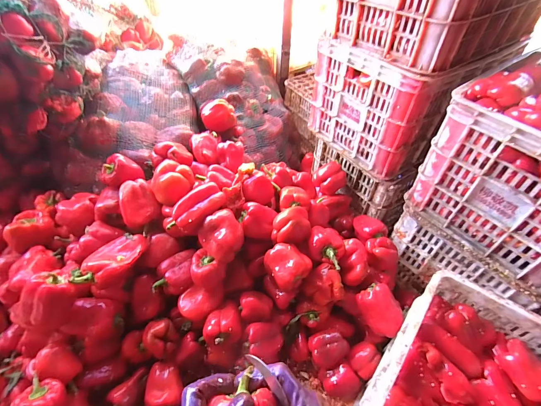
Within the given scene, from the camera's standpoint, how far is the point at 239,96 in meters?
1.035

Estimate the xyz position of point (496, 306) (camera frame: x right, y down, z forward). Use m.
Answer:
(0.458, 0.209, 0.582)

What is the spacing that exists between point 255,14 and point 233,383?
7.287 feet

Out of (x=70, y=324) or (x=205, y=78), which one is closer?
(x=70, y=324)

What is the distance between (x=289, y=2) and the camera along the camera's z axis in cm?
109.0

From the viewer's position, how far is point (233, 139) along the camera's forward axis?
3.228 feet

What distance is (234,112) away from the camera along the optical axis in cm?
99.8

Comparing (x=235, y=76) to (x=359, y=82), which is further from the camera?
(x=235, y=76)

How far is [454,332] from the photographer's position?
574mm

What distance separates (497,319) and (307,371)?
44.2 centimetres

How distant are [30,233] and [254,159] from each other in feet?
2.196

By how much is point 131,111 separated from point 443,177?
91.7 cm

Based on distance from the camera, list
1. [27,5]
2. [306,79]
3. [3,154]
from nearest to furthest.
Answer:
1. [27,5]
2. [3,154]
3. [306,79]

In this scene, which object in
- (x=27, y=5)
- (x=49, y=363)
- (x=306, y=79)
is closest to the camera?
(x=49, y=363)

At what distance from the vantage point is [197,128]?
3.344 feet

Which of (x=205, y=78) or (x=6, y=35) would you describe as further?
(x=205, y=78)

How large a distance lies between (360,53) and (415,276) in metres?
0.618

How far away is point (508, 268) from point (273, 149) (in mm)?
749

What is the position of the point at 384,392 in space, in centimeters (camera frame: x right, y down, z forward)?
(18.5, 30.8, 46.9)

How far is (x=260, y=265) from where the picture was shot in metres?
0.735

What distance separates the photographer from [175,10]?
208.9cm

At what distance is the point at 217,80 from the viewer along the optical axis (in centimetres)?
102.9

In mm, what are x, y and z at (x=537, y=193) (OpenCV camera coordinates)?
(468, -17, 505)
